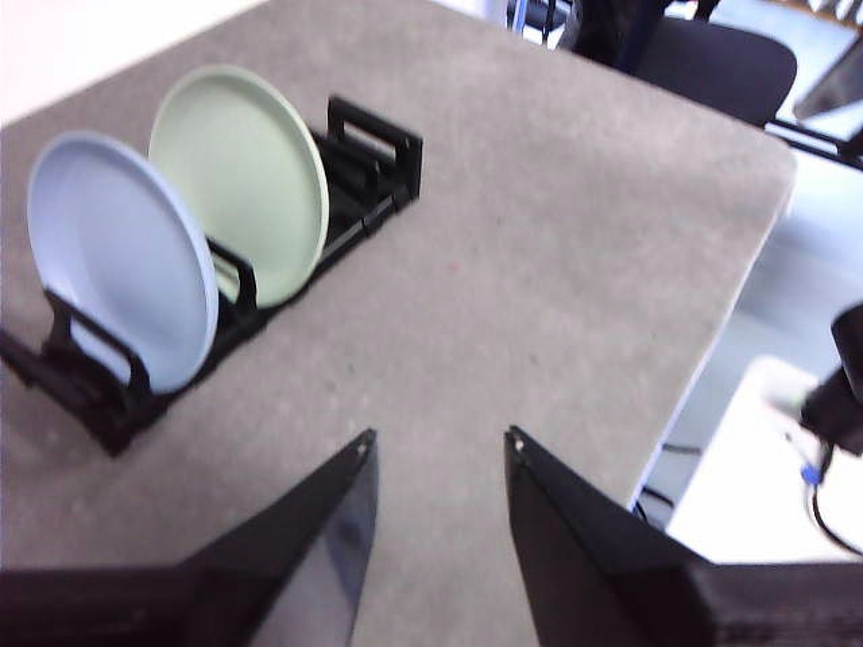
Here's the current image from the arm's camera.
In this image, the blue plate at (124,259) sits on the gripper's left.
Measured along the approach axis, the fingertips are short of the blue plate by 35 cm.
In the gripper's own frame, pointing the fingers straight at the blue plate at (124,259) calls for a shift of 25 cm left and 5 cm down.
